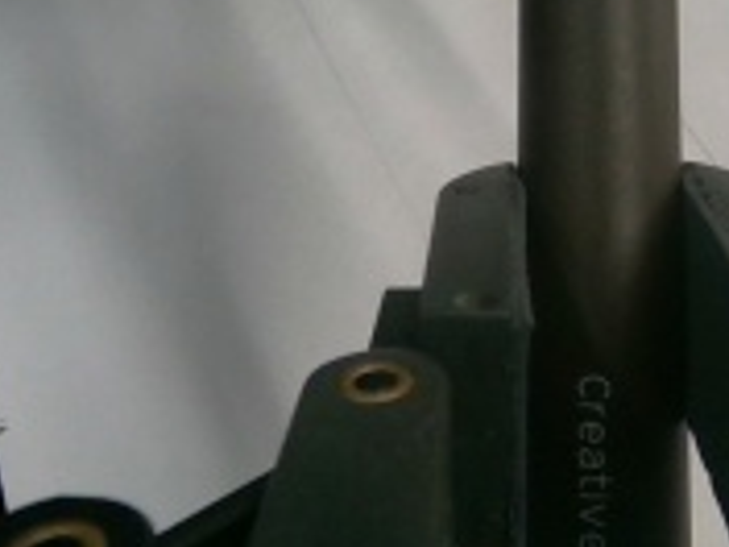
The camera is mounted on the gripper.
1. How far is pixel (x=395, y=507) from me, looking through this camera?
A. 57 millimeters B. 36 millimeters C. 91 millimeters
A. 57 millimeters
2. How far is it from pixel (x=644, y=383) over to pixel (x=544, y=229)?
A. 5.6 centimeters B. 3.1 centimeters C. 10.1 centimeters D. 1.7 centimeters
D. 1.7 centimeters
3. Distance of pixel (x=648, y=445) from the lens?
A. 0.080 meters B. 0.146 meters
A. 0.080 meters
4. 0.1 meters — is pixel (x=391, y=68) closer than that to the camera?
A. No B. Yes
A. No
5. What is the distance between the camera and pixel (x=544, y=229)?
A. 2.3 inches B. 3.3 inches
B. 3.3 inches
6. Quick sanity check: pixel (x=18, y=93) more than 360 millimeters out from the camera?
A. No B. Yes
A. No
